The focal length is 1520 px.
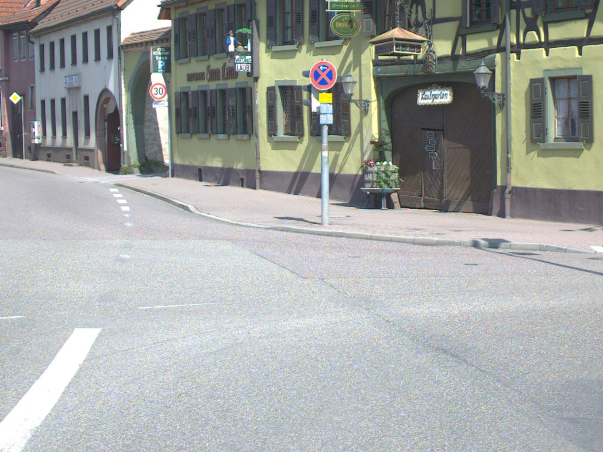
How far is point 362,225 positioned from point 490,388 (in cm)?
2148

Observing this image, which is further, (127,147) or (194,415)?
(127,147)

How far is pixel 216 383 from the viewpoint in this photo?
11155 mm

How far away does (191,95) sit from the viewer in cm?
5121

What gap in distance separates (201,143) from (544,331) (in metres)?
36.4

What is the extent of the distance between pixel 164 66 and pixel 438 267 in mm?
30366

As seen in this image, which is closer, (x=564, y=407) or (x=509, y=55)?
(x=564, y=407)

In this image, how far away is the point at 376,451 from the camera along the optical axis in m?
8.51

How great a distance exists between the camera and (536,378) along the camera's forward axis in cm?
1142

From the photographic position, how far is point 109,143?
6162cm

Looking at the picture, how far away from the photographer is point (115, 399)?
33.8 ft

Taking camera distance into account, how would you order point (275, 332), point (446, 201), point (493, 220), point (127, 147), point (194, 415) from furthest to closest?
point (127, 147)
point (446, 201)
point (493, 220)
point (275, 332)
point (194, 415)

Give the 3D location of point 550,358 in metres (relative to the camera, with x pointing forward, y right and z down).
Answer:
(12.47, 2.04, 1.08)

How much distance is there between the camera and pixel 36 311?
1606 centimetres

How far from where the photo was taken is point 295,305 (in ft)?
55.9

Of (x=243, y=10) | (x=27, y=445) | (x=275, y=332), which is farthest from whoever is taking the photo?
(x=243, y=10)

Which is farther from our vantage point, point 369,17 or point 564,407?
point 369,17

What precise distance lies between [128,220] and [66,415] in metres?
24.9

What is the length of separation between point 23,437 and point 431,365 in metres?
4.16

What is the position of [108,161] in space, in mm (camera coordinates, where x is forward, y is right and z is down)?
(62297, -7947, -2634)

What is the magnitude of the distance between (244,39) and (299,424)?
34619 millimetres

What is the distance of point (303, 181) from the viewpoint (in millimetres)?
42062

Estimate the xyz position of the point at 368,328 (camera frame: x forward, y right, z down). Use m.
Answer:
(14.67, 0.65, 0.99)
